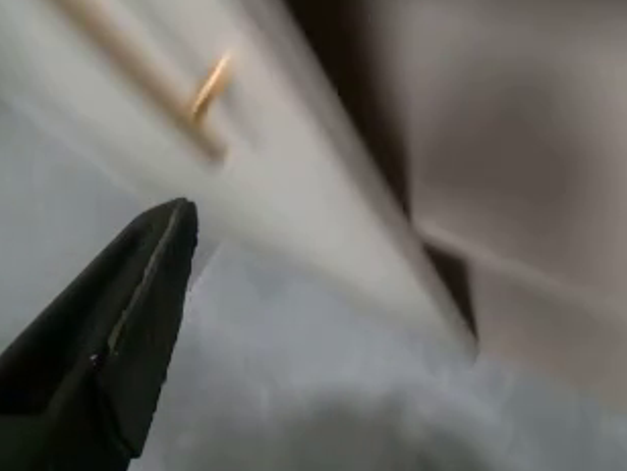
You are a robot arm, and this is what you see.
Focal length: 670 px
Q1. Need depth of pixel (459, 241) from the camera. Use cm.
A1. Around 41.1 centimetres.

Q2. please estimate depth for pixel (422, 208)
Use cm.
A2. Around 42.9 centimetres.

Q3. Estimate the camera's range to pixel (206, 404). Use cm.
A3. Depth: 90.2 centimetres.

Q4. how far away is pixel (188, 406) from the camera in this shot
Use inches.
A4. It's about 35.9 inches away.

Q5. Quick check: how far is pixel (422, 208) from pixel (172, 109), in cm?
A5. roughly 19.6 centimetres

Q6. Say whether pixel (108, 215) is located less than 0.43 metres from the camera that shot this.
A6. no

